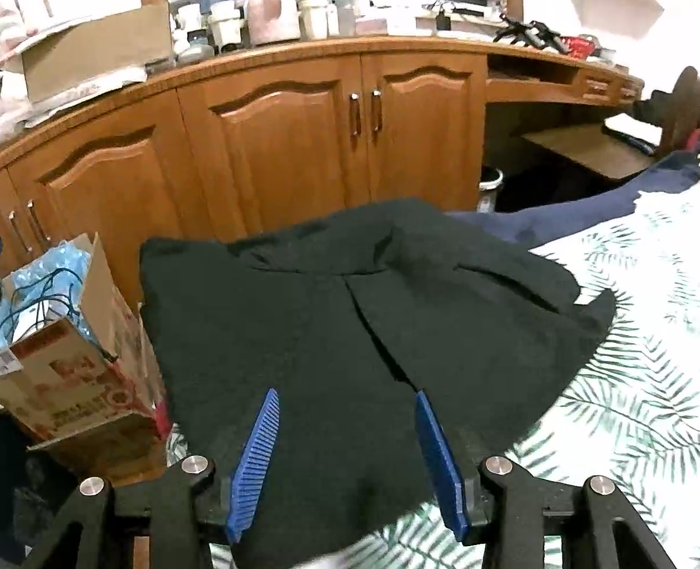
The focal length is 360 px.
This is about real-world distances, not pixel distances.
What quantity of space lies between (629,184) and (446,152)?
526mm

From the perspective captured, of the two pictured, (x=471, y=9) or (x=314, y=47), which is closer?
(x=314, y=47)

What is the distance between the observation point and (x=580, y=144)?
1.055 meters

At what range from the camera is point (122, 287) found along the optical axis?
0.773m

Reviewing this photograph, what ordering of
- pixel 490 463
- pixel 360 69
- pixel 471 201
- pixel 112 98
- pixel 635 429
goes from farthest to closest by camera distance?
pixel 471 201
pixel 360 69
pixel 112 98
pixel 635 429
pixel 490 463

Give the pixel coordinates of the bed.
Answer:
(689, 374)

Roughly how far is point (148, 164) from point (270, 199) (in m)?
0.300

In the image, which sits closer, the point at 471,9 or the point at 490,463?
the point at 490,463

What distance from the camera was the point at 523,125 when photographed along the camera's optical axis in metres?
1.116

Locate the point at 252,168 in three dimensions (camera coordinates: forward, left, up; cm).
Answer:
(77.4, 21.6, 26.2)

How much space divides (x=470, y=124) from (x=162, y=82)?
817 mm

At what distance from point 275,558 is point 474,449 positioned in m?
0.167

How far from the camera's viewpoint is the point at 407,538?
0.596ft

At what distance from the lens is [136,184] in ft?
2.179

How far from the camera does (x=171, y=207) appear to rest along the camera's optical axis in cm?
73.2

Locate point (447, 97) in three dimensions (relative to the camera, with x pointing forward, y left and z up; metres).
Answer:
(0.874, -0.266, 0.506)

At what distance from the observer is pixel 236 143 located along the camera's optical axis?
0.724 meters

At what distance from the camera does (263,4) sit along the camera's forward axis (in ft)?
2.469
